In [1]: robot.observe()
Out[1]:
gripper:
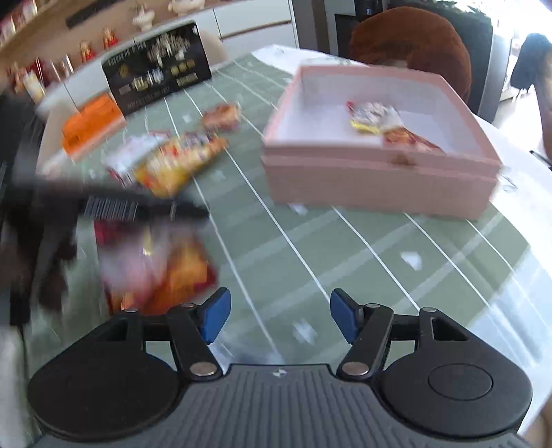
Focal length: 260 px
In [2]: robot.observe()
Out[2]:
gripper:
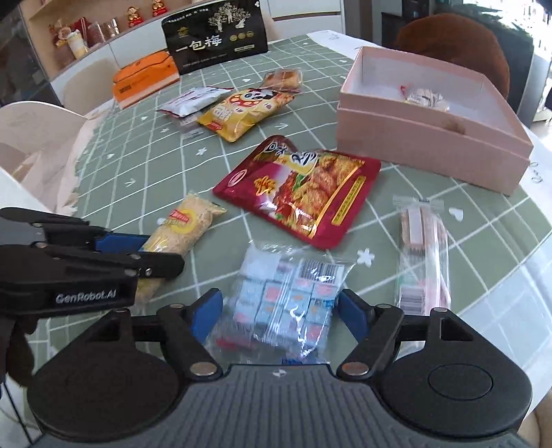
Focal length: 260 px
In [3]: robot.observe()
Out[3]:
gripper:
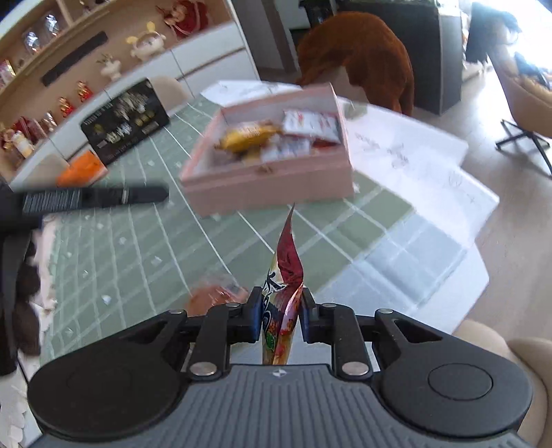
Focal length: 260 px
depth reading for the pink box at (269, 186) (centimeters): 28
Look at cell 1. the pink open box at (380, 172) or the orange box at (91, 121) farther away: orange box
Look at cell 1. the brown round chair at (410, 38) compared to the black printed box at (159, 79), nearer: black printed box
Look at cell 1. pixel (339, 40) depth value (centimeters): 178
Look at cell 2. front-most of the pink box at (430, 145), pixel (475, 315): pixel (475, 315)
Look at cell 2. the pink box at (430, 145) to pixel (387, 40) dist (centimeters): 234
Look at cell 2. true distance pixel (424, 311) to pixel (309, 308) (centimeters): 8
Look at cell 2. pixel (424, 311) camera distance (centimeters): 15
